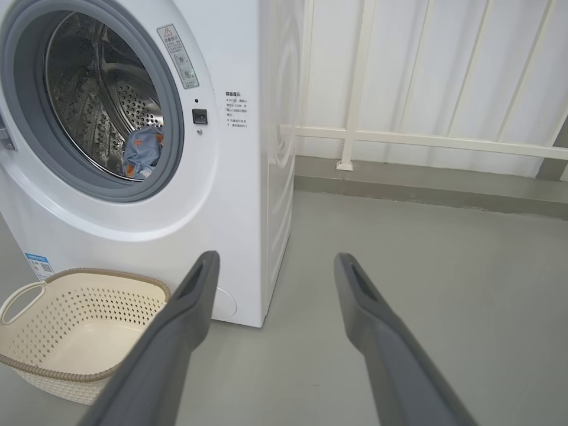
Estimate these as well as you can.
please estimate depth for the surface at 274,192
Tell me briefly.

The distance between the lens and the surface at 274,192 is 57.0 cm.

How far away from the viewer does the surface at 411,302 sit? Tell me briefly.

The camera sees the surface at 411,302 at a depth of 72.2 cm.

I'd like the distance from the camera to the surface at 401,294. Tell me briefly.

The distance between the lens and the surface at 401,294 is 74.2 cm.

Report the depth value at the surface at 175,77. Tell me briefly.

From the lens, the surface at 175,77 is about 39.9 cm away.

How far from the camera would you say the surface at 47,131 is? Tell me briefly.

The depth of the surface at 47,131 is 51.6 cm.

